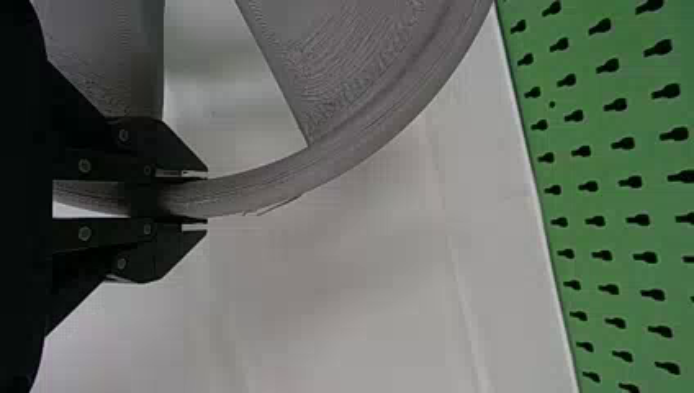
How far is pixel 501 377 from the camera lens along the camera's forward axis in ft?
1.60

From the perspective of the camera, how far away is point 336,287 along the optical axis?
1.193ft

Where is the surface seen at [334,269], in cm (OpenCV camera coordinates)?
(-1.4, 7.1, 36.4)

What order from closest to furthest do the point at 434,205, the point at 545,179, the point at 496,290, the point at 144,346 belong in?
1. the point at 144,346
2. the point at 434,205
3. the point at 496,290
4. the point at 545,179

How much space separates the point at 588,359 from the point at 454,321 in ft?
0.91

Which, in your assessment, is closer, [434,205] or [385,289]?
[385,289]

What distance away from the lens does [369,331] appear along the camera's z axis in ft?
1.25

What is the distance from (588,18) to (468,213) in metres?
0.29

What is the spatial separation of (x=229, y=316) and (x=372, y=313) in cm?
15.1

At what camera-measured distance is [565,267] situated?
0.55 meters

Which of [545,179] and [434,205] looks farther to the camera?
[545,179]

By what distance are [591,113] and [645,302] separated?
0.862 feet

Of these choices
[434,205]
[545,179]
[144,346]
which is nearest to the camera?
[144,346]

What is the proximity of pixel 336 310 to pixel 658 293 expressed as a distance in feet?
1.41

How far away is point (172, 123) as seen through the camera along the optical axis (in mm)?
300

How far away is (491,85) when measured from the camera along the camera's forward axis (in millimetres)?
524

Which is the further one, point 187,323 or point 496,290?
point 496,290

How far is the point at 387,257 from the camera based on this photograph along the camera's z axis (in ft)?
1.31

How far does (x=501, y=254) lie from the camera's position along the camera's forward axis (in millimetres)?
504

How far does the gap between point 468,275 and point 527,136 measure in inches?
9.81

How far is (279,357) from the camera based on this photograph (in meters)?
0.33

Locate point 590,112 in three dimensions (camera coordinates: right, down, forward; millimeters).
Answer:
(327, -119, 475)

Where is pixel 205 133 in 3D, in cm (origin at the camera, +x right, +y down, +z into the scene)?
(-12.7, -5.9, 31.1)
